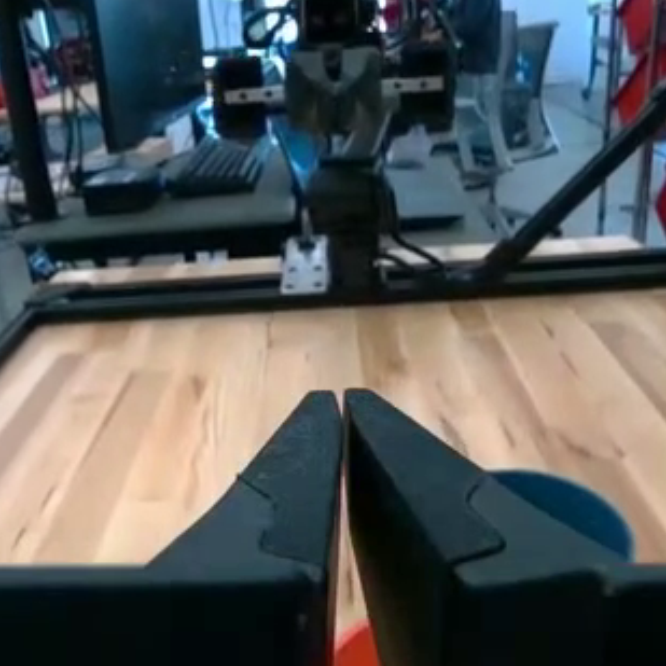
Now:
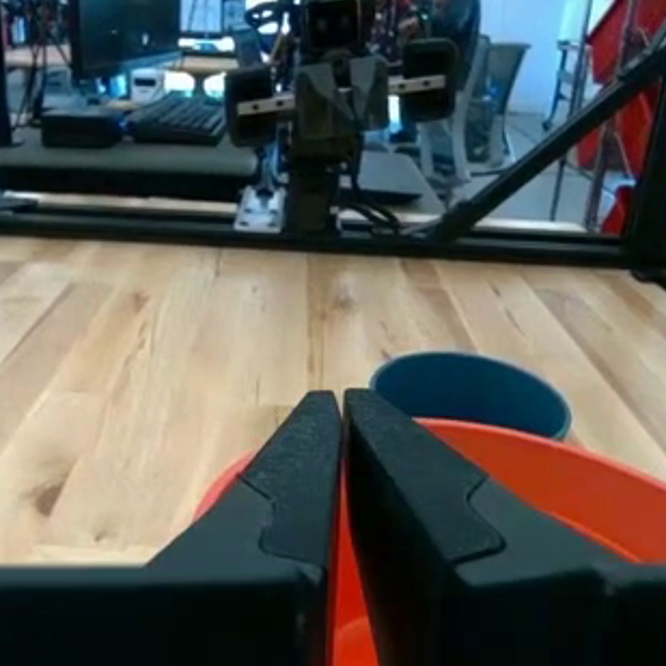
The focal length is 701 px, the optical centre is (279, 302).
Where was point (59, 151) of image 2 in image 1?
[103, 219]
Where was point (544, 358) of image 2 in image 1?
[604, 406]
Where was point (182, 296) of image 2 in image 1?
[238, 376]
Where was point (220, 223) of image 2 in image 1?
[267, 287]
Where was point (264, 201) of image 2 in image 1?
[307, 255]
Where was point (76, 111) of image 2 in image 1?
[115, 175]
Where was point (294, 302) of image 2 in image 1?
[347, 370]
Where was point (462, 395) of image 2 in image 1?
hidden
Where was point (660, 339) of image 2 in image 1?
out of view
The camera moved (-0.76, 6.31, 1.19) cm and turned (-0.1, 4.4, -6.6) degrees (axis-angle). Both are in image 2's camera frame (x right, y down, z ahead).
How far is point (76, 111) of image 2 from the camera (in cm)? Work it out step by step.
In image 1: (115, 175)
Lens distortion: small
Corrected for the turn = (115, 175) rotated by (0.1, -4.4, 6.6) degrees = (73, 150)
Parallax in y = 150 - 111 = 39 px
Pixels from centre = 150 - 302 = -152 px
Depth = (focal length * move down - pixels from centre * move ahead) / parallax = (701 * 6.31 - (-152) * 1.19) / 39 = (4423.31 - (-180.88)) / 39 = 4604.19 / 39 = 118.1 cm
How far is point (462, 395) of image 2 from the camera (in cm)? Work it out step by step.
In image 1: hidden, so can't triangulate
Depth by eye ≈ 31.5 cm
